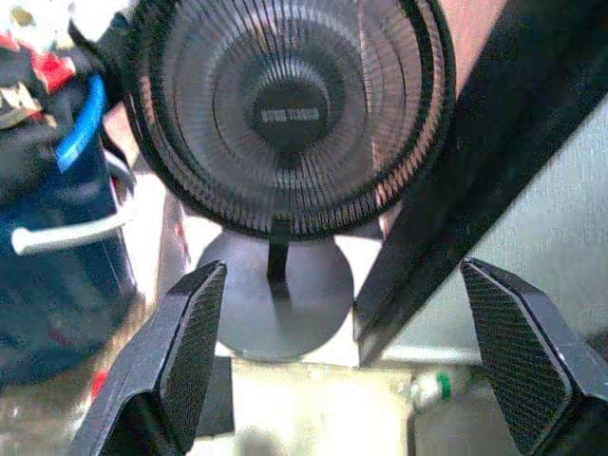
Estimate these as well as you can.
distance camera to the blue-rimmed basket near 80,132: 29.3 cm
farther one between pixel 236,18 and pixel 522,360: Pixel 236,18
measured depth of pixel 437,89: 40.0 cm
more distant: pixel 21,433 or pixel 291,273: Pixel 291,273
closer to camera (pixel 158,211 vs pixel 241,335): Pixel 158,211
